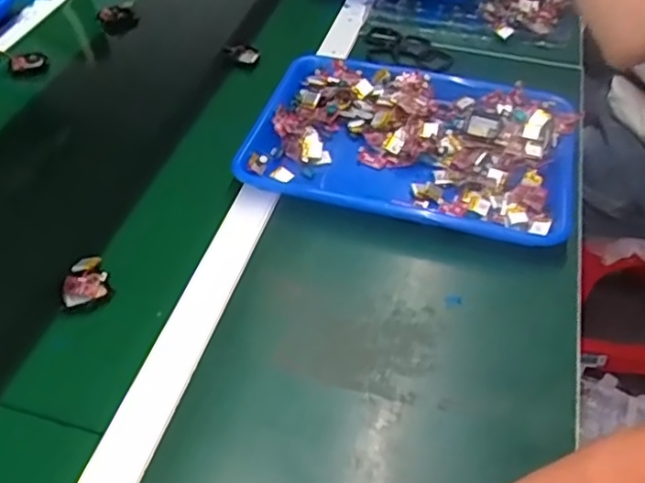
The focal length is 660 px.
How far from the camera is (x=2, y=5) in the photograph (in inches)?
35.92

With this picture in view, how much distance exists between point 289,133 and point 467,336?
0.947ft

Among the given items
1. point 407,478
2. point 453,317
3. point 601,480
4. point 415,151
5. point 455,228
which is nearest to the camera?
point 601,480

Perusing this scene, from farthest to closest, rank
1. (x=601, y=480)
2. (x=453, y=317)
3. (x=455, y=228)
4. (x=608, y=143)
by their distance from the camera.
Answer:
(x=608, y=143), (x=455, y=228), (x=453, y=317), (x=601, y=480)

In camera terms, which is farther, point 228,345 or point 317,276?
point 317,276

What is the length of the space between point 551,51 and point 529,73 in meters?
0.05

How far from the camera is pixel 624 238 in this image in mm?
1073

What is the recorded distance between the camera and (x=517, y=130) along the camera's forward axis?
71.4 centimetres

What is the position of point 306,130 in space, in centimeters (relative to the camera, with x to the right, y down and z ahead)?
(-1.7, -12.1, 71.8)

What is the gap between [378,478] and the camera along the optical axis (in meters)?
0.47

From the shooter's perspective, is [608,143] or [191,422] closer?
[191,422]

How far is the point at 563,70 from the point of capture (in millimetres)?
845

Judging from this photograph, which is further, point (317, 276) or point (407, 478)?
point (317, 276)

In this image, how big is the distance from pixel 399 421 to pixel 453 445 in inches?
1.68

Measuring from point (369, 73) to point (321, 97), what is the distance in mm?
73

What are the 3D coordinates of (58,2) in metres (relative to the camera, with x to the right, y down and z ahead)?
(-0.387, -0.351, 0.965)

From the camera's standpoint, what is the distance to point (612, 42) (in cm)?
79.5

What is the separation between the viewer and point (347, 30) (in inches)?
35.58

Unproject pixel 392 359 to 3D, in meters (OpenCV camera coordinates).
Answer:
(0.057, 0.096, 0.532)

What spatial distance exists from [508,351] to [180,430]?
0.26 m

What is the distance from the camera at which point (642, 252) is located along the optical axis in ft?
3.56

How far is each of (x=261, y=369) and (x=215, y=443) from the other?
63 mm

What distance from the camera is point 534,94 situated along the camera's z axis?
74.8 cm
